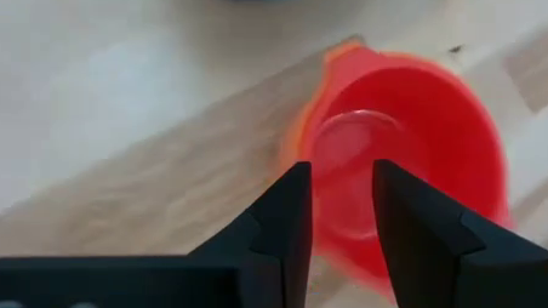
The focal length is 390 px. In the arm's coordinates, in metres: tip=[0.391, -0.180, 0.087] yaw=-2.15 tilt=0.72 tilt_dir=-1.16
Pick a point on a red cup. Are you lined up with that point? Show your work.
Red cup: at (394, 110)
Where the gripper would land if it went straight down: (250, 188)
Gap right in the picture ≈ 0.058 m
Gap up in the picture ≈ 0.036 m
Picture right, in the arm's axes = (cos(yaw), sin(yaw)) = (cos(-2.15), sin(-2.15)) = (-0.547, -0.837)
Picture up, in the arm's axes = (-sin(yaw), cos(yaw)) = (0.837, -0.547)
Move = gap right × picture right + gap up × picture up = 0.058 × (-0.547, -0.837) + 0.036 × (0.837, -0.547) = (-0.002, -0.068) m
Goal = tip + move = (0.391, -0.180) + (-0.002, -0.068) = (0.389, -0.248) m
Length of the move = √((-0.002)² + (-0.068)²) = 0.068 m
Lined up (within 0.02 m)? 0.068 ≥ 0.02, so no
